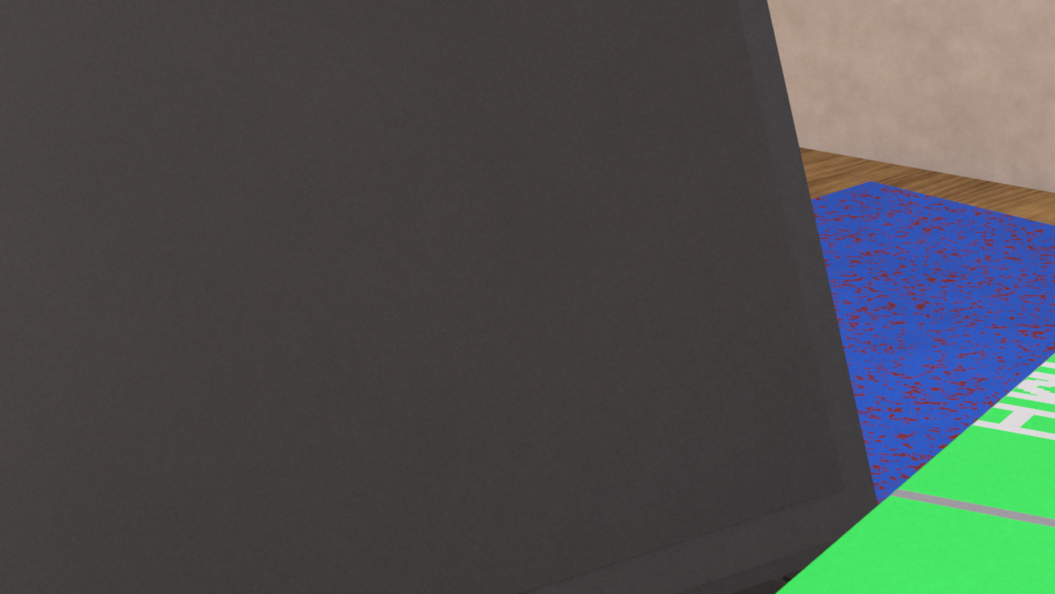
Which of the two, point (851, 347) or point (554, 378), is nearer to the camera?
point (554, 378)

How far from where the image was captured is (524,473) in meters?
0.645

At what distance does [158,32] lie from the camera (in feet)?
1.979

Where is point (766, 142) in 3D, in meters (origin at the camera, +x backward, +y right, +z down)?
(-0.697, 0.047, -0.031)

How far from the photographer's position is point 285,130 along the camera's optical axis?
619 millimetres

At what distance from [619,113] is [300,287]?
8.7 centimetres

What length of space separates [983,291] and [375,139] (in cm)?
30.8

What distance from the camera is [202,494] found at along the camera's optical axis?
59.7 centimetres

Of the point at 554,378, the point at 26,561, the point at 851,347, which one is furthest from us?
the point at 851,347

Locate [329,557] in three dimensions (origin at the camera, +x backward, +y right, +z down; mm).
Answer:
(-613, -34, 45)

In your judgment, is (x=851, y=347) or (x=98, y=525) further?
(x=851, y=347)

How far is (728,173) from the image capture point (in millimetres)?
689

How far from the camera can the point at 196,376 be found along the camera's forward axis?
1.967 ft

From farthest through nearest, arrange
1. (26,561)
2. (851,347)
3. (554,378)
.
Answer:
(851,347), (554,378), (26,561)

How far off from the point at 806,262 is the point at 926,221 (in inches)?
10.58

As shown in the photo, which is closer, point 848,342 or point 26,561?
point 26,561

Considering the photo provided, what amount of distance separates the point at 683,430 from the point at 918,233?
293mm

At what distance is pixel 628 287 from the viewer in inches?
26.30

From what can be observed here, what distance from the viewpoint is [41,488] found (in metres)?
0.576

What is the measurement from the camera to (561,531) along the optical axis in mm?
649

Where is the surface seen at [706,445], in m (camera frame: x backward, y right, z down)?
(-0.676, 0.034, 0.029)

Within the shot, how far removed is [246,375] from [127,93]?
5.3 cm
